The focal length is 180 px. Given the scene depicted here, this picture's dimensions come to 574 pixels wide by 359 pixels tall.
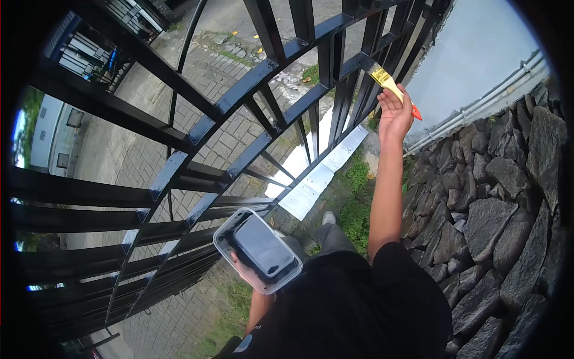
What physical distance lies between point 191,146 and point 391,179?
1.268 feet

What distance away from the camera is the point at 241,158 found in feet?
1.517

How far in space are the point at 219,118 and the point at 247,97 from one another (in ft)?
0.187

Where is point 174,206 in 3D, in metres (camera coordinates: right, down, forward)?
(-1.227, 0.242, 1.641)

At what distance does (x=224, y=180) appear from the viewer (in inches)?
18.44

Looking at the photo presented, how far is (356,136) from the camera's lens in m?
1.383

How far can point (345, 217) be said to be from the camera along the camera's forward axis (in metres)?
1.382

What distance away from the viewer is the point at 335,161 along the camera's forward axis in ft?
4.596

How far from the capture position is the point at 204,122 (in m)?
0.262

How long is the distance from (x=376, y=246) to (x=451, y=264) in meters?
0.350

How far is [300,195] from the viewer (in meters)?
1.403

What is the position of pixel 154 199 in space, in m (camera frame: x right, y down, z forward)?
(-0.251, 0.029, 0.265)

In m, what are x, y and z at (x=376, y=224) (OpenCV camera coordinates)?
(0.191, 0.092, 0.377)

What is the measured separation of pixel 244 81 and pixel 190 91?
109 mm

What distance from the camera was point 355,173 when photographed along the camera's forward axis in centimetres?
138.5

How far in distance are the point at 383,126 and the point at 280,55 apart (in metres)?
0.268

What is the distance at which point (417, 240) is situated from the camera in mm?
659
